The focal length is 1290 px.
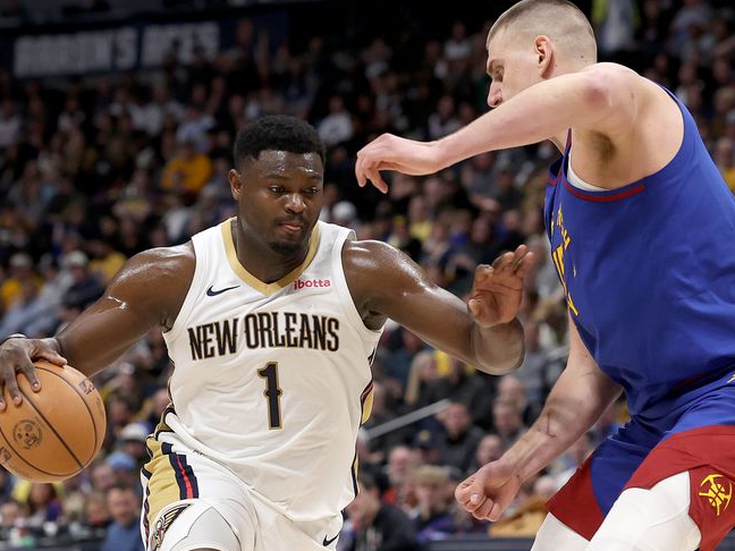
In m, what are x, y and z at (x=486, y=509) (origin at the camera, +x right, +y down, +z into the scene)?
(0.39, 0.78, 4.29)

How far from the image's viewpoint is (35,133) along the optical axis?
2115cm

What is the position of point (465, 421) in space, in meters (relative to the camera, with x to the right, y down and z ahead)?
(0.84, 1.25, 11.05)

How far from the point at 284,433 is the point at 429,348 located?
27.0ft

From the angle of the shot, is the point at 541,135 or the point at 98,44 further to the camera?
the point at 98,44

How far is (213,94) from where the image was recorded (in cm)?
2008

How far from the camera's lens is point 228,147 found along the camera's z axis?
1860 cm

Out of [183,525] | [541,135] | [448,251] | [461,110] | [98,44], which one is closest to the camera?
[541,135]

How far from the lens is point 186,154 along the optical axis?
18971 mm

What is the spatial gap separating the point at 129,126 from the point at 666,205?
17404 mm

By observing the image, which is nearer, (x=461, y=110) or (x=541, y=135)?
(x=541, y=135)

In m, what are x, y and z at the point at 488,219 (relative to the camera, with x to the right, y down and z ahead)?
(1.26, -0.59, 13.50)

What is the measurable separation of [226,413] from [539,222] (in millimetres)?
8358

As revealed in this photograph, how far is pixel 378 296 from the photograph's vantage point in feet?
16.3

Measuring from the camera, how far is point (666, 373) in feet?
12.9

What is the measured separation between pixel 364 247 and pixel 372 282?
19 cm

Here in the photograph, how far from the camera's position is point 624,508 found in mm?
3611

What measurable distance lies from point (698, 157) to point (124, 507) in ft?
23.3

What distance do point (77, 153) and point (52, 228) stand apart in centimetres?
200

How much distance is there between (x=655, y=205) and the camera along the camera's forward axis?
381 cm

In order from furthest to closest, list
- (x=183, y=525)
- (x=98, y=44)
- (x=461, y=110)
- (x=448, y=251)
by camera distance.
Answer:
(x=98, y=44) > (x=461, y=110) > (x=448, y=251) > (x=183, y=525)

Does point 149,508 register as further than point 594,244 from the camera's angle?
Yes

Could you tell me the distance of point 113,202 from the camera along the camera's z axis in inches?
741
